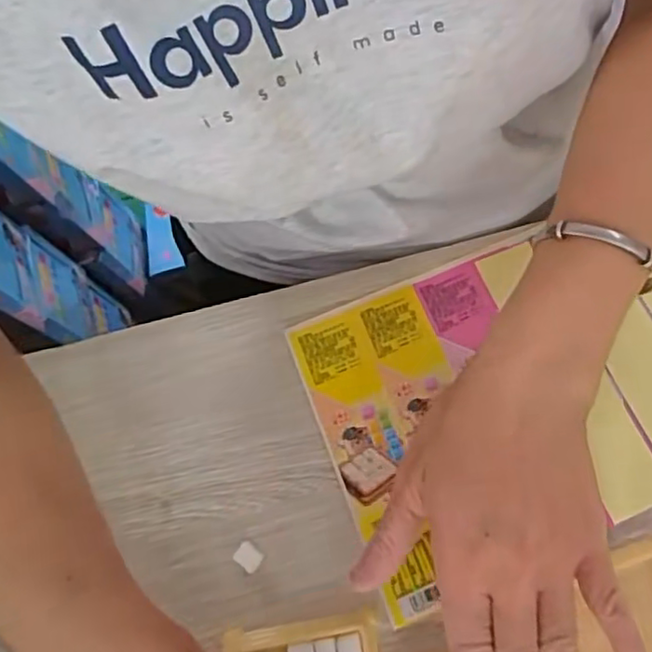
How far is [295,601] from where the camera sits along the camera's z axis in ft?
1.07

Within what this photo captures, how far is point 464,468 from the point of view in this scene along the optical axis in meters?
0.25

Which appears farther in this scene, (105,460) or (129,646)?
(105,460)

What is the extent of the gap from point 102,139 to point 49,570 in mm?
171

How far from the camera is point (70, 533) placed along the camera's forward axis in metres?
0.28

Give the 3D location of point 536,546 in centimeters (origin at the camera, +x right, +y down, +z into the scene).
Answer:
(8.6, 8.9, 24.2)

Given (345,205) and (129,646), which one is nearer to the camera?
(129,646)

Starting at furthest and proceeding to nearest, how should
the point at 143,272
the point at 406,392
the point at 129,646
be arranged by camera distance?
the point at 143,272, the point at 406,392, the point at 129,646

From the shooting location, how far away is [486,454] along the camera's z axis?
0.25 meters

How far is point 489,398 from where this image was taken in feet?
0.83

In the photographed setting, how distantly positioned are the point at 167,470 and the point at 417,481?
16.5 centimetres

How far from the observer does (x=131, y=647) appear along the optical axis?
0.25m

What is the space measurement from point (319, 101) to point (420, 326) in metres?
0.17

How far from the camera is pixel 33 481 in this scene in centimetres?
28.7

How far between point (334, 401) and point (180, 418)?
92mm

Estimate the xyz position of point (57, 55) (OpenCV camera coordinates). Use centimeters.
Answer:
(-8.4, -8.7, 20.4)

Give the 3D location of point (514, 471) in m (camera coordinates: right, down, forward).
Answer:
(0.078, 0.059, 0.243)

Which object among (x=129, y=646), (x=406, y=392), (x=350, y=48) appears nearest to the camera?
(x=350, y=48)

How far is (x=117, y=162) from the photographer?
0.790 ft

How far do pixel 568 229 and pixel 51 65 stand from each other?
8.03 inches

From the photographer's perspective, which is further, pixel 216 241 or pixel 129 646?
pixel 216 241

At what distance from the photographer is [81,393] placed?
0.39 meters

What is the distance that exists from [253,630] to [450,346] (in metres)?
0.18
